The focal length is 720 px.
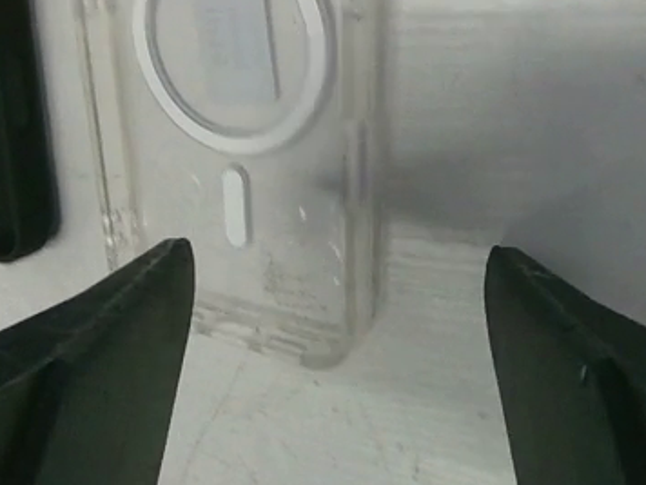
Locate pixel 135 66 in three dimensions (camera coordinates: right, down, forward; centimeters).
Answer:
(-4.7, -4.4, 17.6)

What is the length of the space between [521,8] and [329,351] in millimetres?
95

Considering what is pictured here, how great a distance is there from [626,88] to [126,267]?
0.094 meters

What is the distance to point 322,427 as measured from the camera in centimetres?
19.2

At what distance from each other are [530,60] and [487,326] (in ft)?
0.189

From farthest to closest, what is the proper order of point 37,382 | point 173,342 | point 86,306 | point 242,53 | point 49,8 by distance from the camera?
point 49,8 > point 242,53 > point 173,342 > point 86,306 > point 37,382

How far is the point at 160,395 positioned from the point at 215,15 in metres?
0.083

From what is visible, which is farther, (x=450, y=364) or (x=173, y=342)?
(x=450, y=364)

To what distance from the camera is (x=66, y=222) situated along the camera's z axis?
0.211 metres

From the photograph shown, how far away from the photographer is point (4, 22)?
18.4 cm

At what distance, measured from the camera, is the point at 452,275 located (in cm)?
15.5

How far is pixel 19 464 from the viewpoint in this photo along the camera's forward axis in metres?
0.075

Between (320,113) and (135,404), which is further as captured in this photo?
(320,113)

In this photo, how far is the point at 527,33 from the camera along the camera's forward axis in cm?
12.7

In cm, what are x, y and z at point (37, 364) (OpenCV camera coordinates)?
(-3.3, 1.4, 8.5)

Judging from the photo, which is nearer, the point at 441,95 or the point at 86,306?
the point at 86,306

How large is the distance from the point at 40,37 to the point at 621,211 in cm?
15.1

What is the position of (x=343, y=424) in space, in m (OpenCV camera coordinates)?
(0.006, 0.046, 0.188)

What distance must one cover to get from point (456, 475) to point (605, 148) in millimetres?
89

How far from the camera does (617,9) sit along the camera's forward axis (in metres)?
0.118

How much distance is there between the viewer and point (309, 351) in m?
0.184

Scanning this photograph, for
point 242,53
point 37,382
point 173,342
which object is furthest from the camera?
point 242,53

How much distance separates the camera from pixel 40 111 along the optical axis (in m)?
0.197
